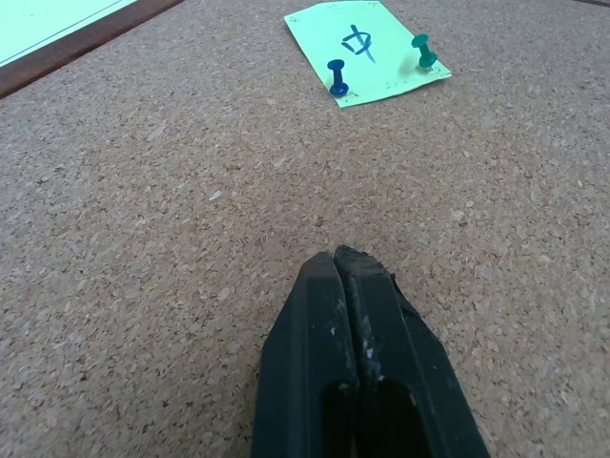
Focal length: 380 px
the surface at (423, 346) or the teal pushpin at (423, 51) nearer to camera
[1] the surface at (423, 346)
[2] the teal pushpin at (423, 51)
1
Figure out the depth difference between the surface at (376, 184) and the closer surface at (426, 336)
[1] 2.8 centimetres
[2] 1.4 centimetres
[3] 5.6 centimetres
3
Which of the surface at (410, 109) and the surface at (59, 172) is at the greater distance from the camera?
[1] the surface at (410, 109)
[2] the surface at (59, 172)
1
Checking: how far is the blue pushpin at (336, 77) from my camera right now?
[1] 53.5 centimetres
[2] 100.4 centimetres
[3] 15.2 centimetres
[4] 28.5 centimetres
3
